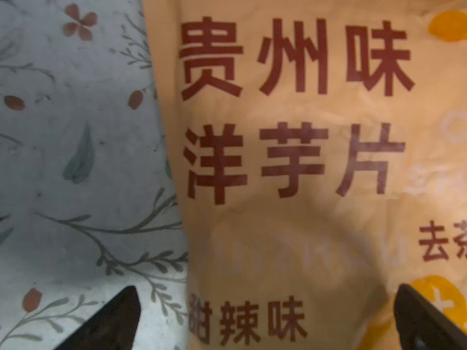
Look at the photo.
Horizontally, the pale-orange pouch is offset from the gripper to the right.
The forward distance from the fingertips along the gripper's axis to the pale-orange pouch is 1.3 in.
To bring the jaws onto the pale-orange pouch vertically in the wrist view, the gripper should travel 2.9 in up.
